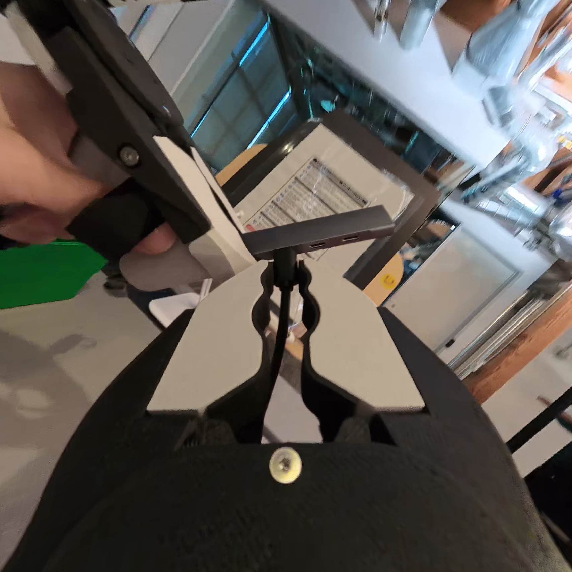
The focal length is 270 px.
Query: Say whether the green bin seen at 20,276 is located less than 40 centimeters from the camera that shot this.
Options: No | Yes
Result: Yes
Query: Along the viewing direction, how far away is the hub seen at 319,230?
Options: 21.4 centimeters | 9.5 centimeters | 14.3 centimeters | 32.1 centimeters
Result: 14.3 centimeters
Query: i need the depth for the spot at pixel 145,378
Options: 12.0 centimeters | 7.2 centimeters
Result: 7.2 centimeters
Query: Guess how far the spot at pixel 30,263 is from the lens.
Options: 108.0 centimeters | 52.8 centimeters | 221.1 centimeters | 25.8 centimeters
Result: 25.8 centimeters
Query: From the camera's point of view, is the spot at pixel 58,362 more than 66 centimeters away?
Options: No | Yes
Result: No
